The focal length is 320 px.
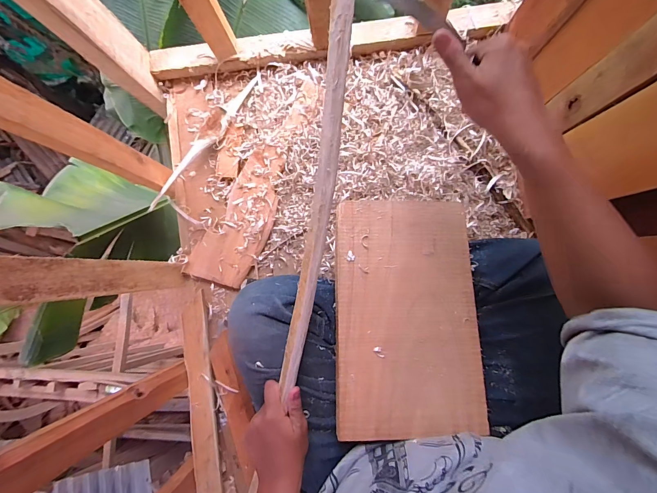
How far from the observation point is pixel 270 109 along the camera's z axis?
681 millimetres

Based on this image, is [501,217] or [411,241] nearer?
[411,241]

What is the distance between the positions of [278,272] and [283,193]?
163 mm

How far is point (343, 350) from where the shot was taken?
43.4 cm

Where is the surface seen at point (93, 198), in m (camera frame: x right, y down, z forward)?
(-0.762, -0.154, 1.043)

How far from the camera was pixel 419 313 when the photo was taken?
0.459m

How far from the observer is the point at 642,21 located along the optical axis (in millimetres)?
355

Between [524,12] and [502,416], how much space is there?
65.4cm

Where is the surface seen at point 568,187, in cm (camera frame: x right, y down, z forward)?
(22.0, -5.4, 29.4)

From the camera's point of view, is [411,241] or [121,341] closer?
[411,241]

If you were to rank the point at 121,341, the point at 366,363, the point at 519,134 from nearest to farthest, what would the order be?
the point at 519,134 < the point at 366,363 < the point at 121,341

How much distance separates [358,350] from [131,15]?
5.310 feet

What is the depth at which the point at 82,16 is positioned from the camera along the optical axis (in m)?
0.499

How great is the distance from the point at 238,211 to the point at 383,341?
0.395 m

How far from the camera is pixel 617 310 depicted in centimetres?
28.0

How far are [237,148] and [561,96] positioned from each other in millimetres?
574

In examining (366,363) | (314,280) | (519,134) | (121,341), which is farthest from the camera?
(121,341)

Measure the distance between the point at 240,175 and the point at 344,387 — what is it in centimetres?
45.9

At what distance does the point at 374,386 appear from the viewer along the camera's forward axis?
1.407 feet

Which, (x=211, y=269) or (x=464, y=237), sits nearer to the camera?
(x=464, y=237)

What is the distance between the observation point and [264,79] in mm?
678

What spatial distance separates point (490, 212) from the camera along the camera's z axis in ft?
2.086

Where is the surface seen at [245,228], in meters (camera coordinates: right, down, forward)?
(-0.171, -0.036, 0.661)
